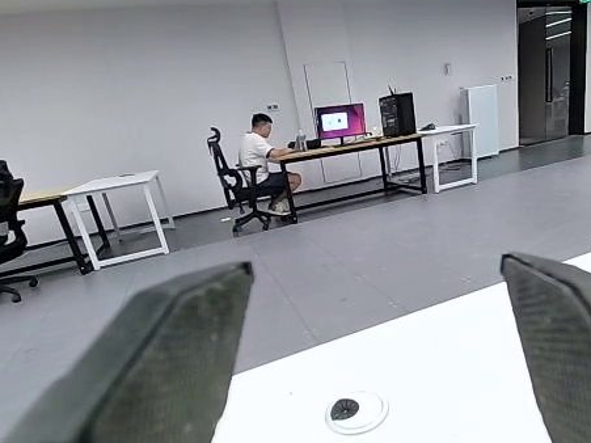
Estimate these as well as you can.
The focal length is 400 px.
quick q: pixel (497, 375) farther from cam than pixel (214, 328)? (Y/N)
Y.

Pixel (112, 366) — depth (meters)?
Around 0.060 m.

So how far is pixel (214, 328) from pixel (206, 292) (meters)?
Around 0.008 m.

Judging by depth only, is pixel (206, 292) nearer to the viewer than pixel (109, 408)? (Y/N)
N.

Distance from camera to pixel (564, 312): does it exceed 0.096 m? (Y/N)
N.

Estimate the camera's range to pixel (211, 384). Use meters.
Around 0.079 m.

